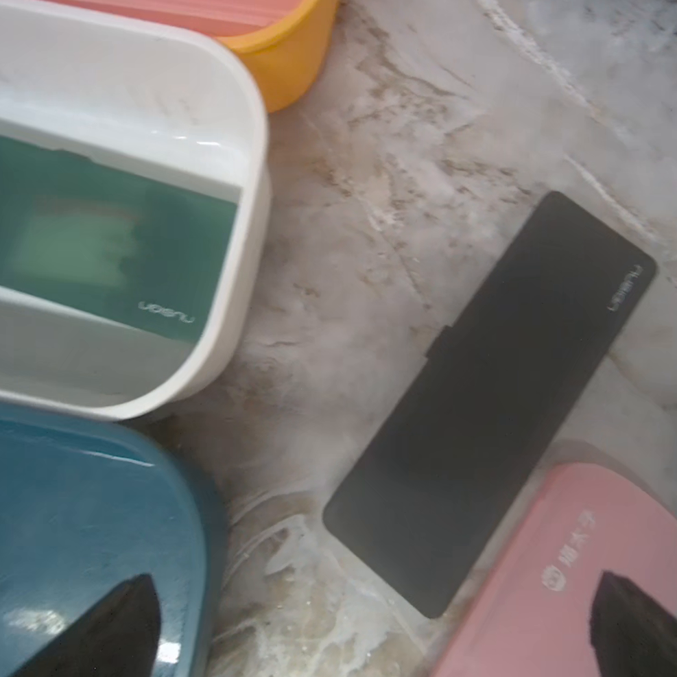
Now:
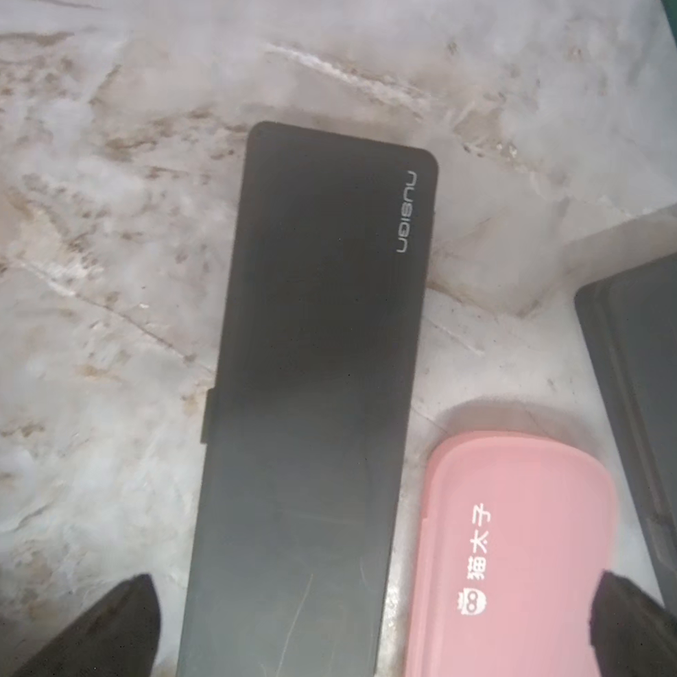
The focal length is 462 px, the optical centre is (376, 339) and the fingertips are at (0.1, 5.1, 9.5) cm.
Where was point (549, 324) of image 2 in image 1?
out of view
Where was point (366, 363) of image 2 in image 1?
[555, 367]
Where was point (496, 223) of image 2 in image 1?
[670, 336]
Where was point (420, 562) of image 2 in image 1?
[522, 530]
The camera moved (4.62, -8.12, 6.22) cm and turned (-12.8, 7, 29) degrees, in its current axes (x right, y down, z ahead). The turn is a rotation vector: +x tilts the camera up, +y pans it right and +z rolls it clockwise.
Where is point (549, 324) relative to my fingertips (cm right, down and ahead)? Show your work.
In image 1: out of view, so can't triangulate
Depth by eye ≈ 19.4 cm
Right of the camera = (x - centre x) * depth / focal length = (549 - 376) * 19.4 / 462 = 7.3 cm
Down from the camera = (y - centre y) * depth / focal length = (324 - 339) * 19.4 / 462 = -0.6 cm
From the fingertips = (right, down, depth) - fingertips = (7.3, -0.6, 19.4) - (0.1, 5.1, 9.5) = (7.2, -5.7, 9.9) cm
Between the fingers? no
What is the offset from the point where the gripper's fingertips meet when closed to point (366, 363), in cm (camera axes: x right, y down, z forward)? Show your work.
In image 1: (555, 367)
Lens distortion: small
With the camera's turn undone = (555, 367) rotated by (12.8, -7, -29) degrees = (465, 192)
Disparity in y = 192 - 363 = -171 px
Pixels from centre = 192 - 339 = -147 px
Depth = (focal length * move down - pixels from centre * move ahead) / disparity = (462 * (-8.12) - (-147) * 6.22) / (-171) = (-3751.44 - (-914.34)) / (-171) = -2837.1 / (-171) = 16.6 cm
Right of the camera = (x - centre x) * depth / focal length = (366 - 376) * 16.6 / 462 = -0.4 cm
Down from the camera = (y - centre y) * depth / focal length = (363 - 339) * 16.6 / 462 = 0.9 cm
From the fingertips = (right, down, depth) - fingertips = (-0.4, 0.9, 16.6) - (0.1, 5.1, 9.5) = (-0.5, -4.2, 7.1) cm
Between the fingers? no
